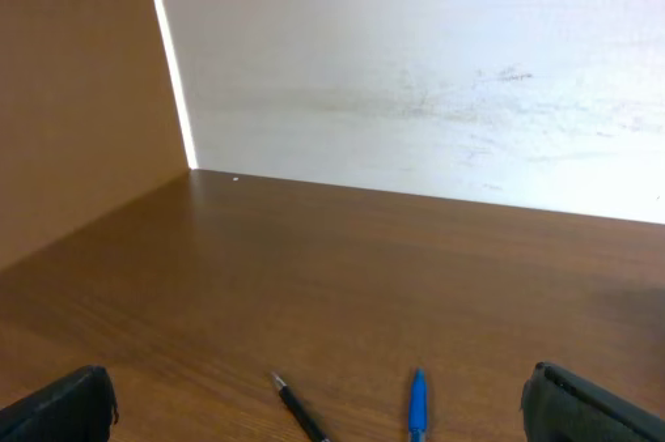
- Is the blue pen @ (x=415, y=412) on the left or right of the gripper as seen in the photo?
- Right for the blue pen @ (x=415, y=412).
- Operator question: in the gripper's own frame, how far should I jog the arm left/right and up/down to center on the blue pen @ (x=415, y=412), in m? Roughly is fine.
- Aligning the claw with the blue pen @ (x=415, y=412) in the gripper's frame takes 0.06 m to the right and 0.16 m down.
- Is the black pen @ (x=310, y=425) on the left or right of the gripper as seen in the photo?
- Left for the black pen @ (x=310, y=425).
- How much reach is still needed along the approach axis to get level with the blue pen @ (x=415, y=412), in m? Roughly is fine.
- 0.13 m in the pointing direction.
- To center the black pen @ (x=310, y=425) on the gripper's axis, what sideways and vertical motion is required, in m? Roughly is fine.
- Shift 0.01 m to the left and 0.17 m down.
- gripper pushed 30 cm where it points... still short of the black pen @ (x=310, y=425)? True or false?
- False.
